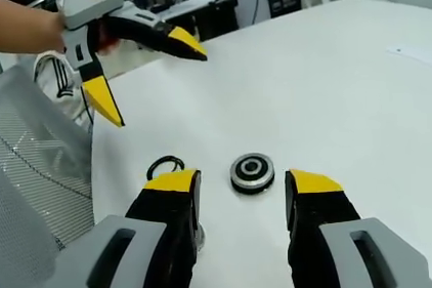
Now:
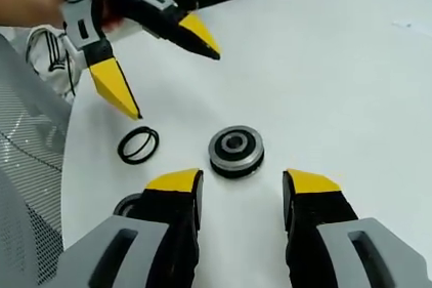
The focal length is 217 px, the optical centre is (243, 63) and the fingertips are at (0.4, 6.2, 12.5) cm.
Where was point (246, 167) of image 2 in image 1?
[259, 186]
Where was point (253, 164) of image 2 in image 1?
[266, 183]
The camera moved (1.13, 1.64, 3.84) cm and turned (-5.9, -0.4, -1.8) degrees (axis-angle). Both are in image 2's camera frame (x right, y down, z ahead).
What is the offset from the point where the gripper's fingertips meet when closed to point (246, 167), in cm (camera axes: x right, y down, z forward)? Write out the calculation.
Same point in image 1: (259, 186)
Lens distortion: too large to triangulate
Estimated depth: about 14.0 cm
Right of the camera: about 0.2 cm
Down from the camera: about 7.3 cm
From the fingertips = (right, down, depth) - fingertips = (0.2, 7.3, 14.0) - (0.4, 6.2, 12.5) = (-0.2, 1.1, 1.5) cm
Between the fingers? maybe
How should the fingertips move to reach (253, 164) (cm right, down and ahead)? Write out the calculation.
Same point in image 1: (266, 183)
Lens distortion: too large to triangulate
Estimated depth: about 14.2 cm
Right of the camera: about 0.7 cm
Down from the camera: about 7.1 cm
From the fingertips = (right, down, depth) - fingertips = (0.7, 7.1, 14.2) - (0.4, 6.2, 12.5) = (0.3, 0.9, 1.7) cm
Between the fingers? no
